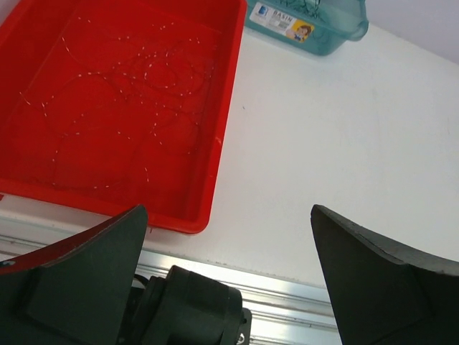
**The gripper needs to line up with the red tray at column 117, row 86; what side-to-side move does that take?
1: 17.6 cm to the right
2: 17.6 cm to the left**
2: 17.6 cm to the left

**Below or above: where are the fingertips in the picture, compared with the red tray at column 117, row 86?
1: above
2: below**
2: below

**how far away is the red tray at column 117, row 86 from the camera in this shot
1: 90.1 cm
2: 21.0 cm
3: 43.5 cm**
3: 43.5 cm

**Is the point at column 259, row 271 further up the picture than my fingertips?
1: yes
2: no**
2: no

